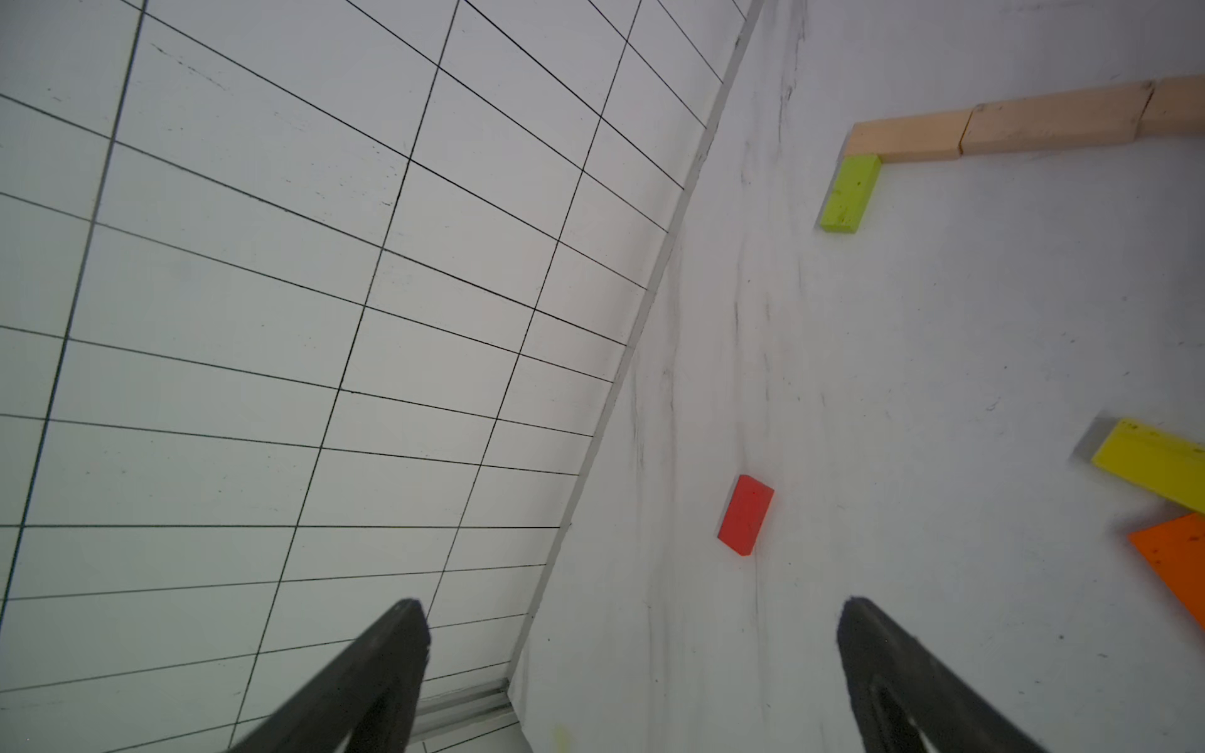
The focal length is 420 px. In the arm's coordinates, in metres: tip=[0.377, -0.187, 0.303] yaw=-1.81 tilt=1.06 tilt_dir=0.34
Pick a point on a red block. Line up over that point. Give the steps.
Red block: pixel (745, 516)
Where the gripper would land: (923, 568)
Offset right in the picture ≈ -0.119 m
Offset up in the picture ≈ 0.036 m
Picture right, in the arm's axes = (cos(yaw), sin(yaw)) = (cos(-1.81), sin(-1.81)) = (-0.237, -0.972)
Picture up, in the arm's axes = (-sin(yaw), cos(yaw)) = (0.972, -0.237)
Move = offset right × picture right + offset up × picture up = -0.119 × (-0.237, -0.972) + 0.036 × (0.972, -0.237) = (0.063, 0.107) m
New position = tip + move = (0.377, -0.187) + (0.063, 0.107) = (0.440, -0.080) m
Length of the move = √(0.063² + 0.107²) = 0.124 m
Lined up before the move (within 0.02 m)? 0.124 ≥ 0.02, so no
